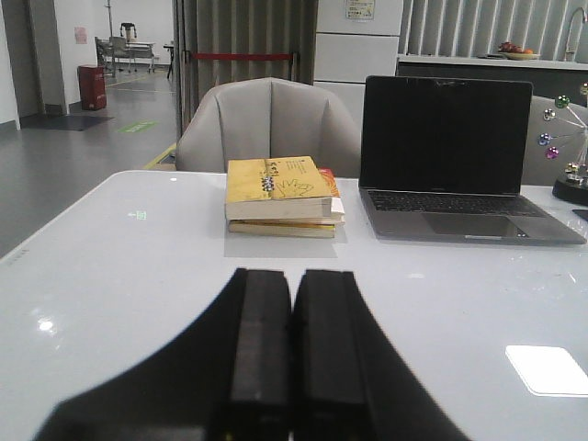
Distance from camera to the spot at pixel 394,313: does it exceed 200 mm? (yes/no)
Yes

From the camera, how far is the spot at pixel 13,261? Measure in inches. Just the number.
22.2

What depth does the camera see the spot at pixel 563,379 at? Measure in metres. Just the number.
0.395

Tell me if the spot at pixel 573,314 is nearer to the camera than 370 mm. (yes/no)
No

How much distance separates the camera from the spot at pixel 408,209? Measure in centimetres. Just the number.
74.6

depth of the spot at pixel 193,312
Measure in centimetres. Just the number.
47.1

